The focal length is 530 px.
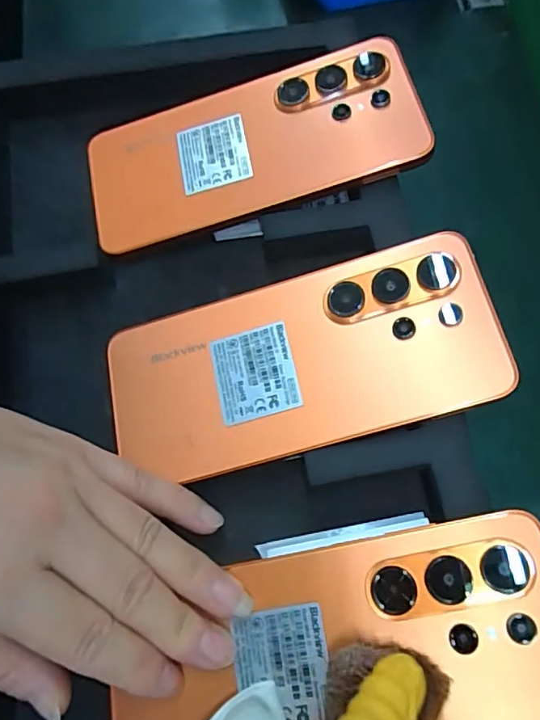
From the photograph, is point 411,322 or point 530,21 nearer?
point 411,322

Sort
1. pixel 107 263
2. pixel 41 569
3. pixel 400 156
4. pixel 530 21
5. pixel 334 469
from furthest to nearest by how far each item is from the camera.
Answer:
pixel 530 21, pixel 107 263, pixel 400 156, pixel 334 469, pixel 41 569

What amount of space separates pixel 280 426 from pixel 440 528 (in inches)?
2.94

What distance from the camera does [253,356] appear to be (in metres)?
0.233

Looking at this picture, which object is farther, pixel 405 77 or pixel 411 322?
pixel 405 77

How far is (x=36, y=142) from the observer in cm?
29.9

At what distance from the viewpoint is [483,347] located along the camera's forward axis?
208 mm

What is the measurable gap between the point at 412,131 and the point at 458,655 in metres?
0.220

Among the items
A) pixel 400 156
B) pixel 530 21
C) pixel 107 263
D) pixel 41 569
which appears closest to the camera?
pixel 41 569

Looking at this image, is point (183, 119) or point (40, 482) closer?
point (40, 482)

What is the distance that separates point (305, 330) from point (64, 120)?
19.0 cm

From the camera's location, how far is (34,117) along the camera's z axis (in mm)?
302

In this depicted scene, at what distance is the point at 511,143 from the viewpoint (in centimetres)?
36.1

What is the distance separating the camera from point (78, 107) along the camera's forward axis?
0.991 feet

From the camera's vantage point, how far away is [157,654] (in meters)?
0.188

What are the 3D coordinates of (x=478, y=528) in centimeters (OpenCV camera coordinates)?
(7.7, 6.2, 18.9)

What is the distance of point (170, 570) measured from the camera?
0.196m

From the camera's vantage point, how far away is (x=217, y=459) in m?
0.223

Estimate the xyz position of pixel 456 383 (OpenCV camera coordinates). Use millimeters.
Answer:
(75, 9, 207)

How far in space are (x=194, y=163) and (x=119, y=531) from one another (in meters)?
0.179

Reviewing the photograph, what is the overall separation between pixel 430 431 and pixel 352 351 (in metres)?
0.046

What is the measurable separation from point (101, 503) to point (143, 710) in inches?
3.31

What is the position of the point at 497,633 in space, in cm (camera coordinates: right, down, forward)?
(8.0, 9.5, 17.8)
